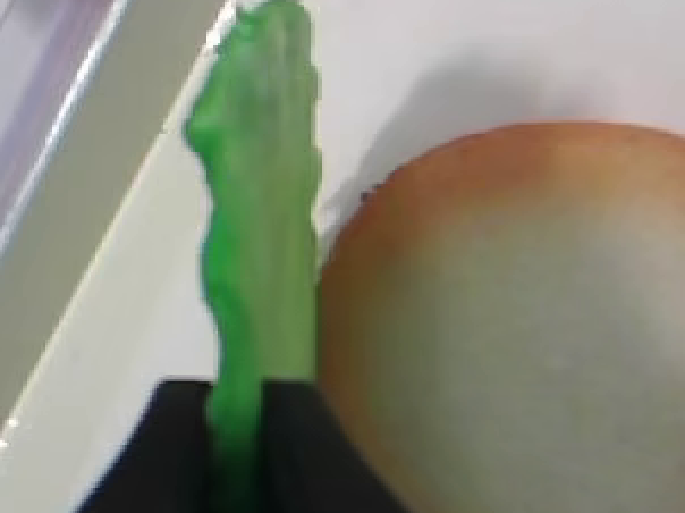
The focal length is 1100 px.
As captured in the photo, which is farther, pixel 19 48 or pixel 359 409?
pixel 19 48

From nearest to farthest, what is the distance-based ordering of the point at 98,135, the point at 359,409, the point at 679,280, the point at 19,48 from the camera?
the point at 679,280 < the point at 359,409 < the point at 98,135 < the point at 19,48

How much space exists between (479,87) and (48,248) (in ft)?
0.33

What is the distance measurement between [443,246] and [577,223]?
0.02 m

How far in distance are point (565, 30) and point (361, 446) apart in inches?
3.37

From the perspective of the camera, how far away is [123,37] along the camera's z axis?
22.4 cm

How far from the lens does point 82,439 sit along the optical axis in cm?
25.4

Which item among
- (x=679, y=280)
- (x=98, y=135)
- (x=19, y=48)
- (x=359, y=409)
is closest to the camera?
(x=679, y=280)

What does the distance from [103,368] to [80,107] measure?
0.06m

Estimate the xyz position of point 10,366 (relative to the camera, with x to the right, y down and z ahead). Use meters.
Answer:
(-0.078, 0.026, 0.254)

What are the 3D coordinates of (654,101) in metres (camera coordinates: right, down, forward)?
(0.055, -0.028, 0.202)

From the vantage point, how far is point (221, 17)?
0.24m

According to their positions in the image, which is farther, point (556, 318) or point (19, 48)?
point (19, 48)

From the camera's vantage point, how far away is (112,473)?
9.5cm

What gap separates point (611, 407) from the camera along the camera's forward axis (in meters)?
0.19

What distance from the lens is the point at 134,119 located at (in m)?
0.24

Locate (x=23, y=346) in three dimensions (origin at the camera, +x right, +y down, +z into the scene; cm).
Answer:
(-7.4, 2.1, 25.3)

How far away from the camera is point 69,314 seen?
25.5cm

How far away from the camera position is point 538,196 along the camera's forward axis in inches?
7.70

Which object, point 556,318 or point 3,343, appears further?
point 3,343

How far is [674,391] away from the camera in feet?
0.62

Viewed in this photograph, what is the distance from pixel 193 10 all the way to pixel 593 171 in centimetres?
9.1
